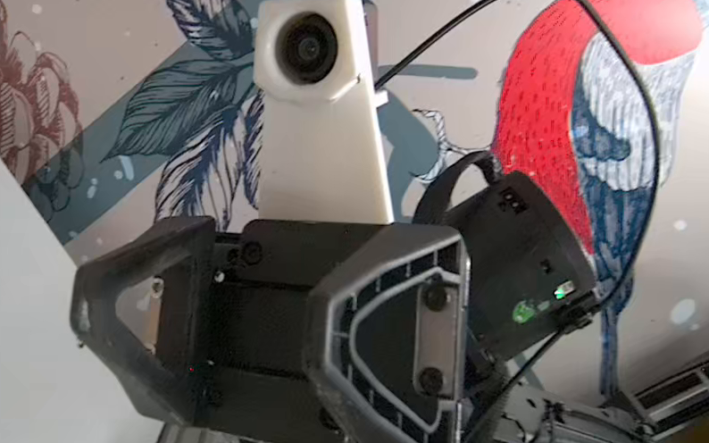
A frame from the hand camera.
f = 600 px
The distance between the lens and pixel 664,105 is 0.666m.
Between pixel 134,383 and pixel 656,345, the nearer to the camera turns out to be pixel 134,383.
Pixel 157,54 lies at a distance from pixel 664,105 of about 0.495m.
The camera is separated from pixel 327,371 by 0.122m.
